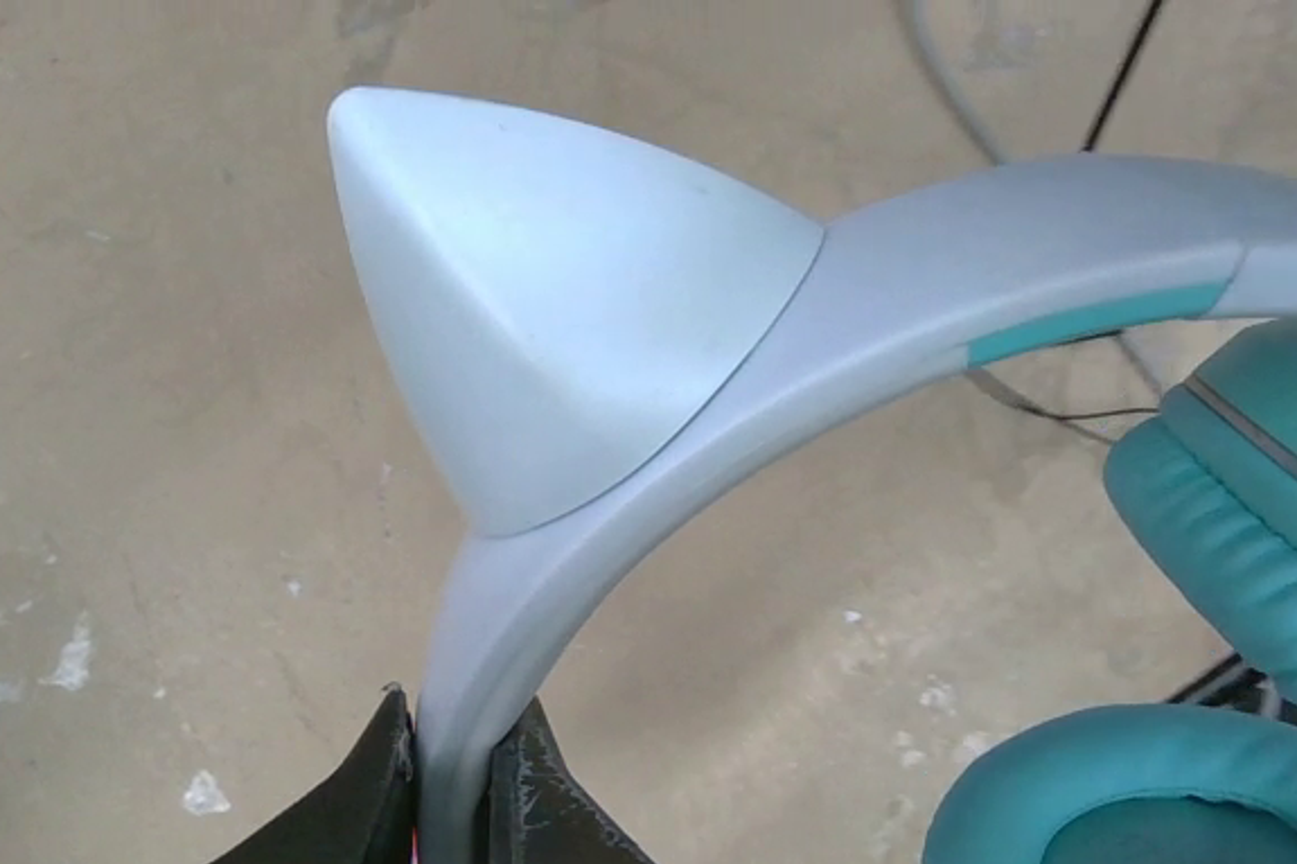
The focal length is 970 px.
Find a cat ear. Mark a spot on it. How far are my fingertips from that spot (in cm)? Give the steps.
Where the fingertips would meet: pixel (475, 714), depth ≈ 14.8 cm
Cat ear: pixel (580, 271), depth ≈ 9.3 cm
Ahead = object depth - fingertip depth = 9.3 - 14.8 = -5.5 cm
Right of the fingertips ≈ 1.3 cm
Down from the fingertips ≈ -5.2 cm
Straight-line distance = √(ahead² + right² + down²) = √((-5.5)² + 1.3² + (-5.2)²) = 7.7 cm
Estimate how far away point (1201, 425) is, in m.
0.118
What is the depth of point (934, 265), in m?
0.091
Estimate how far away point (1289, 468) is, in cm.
10.9
